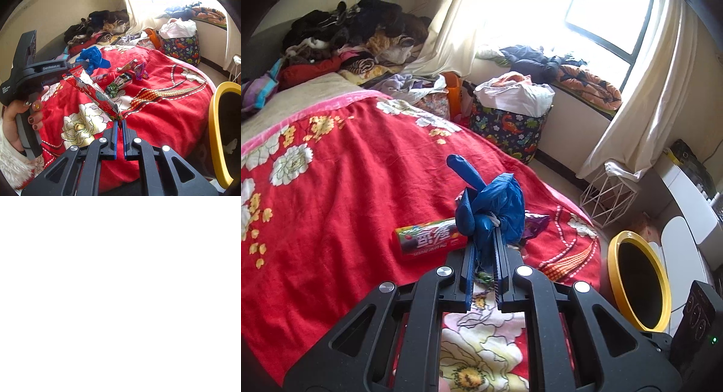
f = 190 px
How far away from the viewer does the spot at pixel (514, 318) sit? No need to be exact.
Approx. 162 millimetres
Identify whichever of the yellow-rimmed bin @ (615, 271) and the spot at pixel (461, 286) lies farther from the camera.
The yellow-rimmed bin @ (615, 271)
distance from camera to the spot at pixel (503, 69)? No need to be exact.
Approx. 1309 millimetres
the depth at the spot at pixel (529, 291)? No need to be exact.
Approx. 68 millimetres
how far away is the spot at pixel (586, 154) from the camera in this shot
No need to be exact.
Approx. 1285 millimetres
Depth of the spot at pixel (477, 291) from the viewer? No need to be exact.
Approx. 182 millimetres
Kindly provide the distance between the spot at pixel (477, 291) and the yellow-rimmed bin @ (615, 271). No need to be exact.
Approx. 244 millimetres
